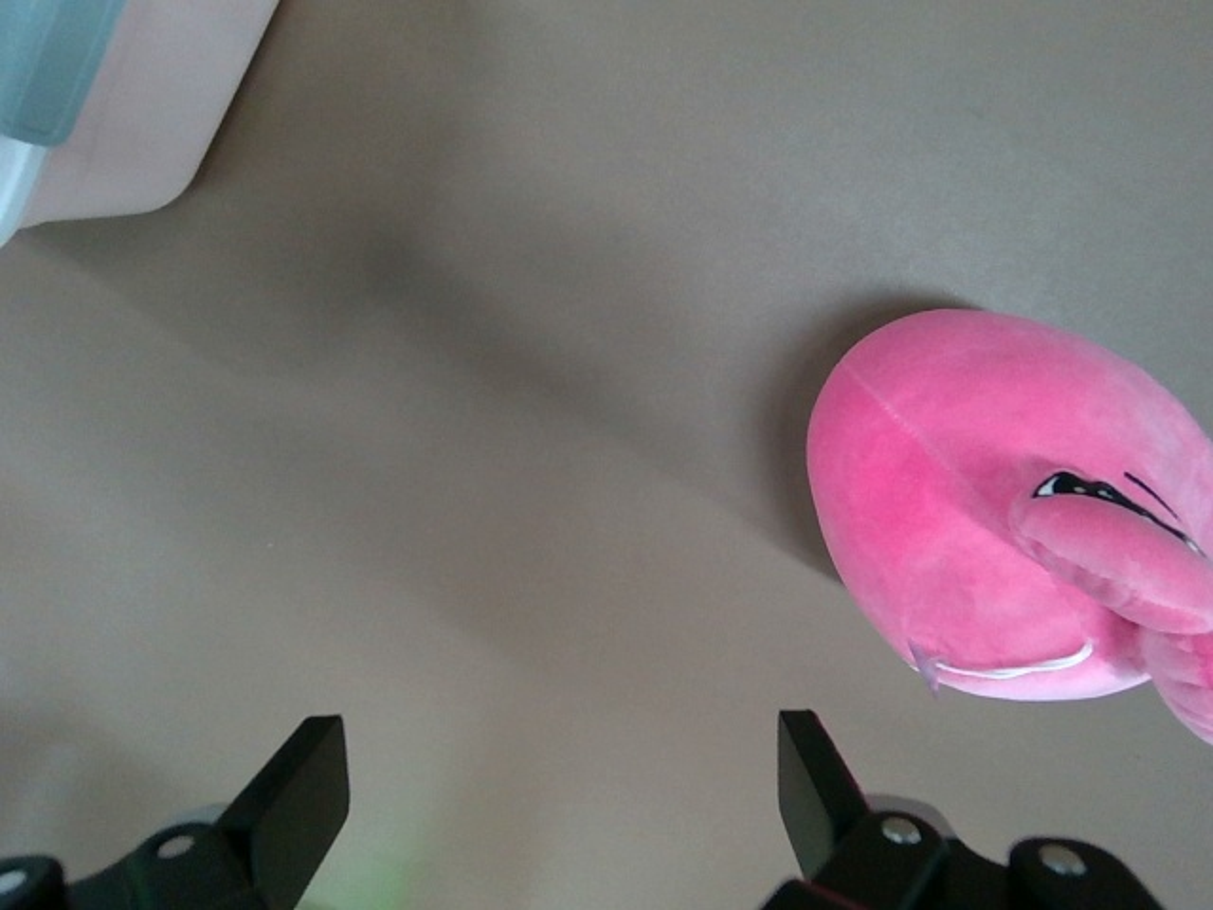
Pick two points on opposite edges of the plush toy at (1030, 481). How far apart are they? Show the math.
Actual span ≈ 15.1 cm
Endpoints: (988, 694), (1060, 331)
Apparent span = √((1060 − 988)² + (694 − 331)²) = 370 px
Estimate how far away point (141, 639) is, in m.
0.49
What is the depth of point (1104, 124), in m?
0.34
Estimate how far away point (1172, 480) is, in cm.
28.2
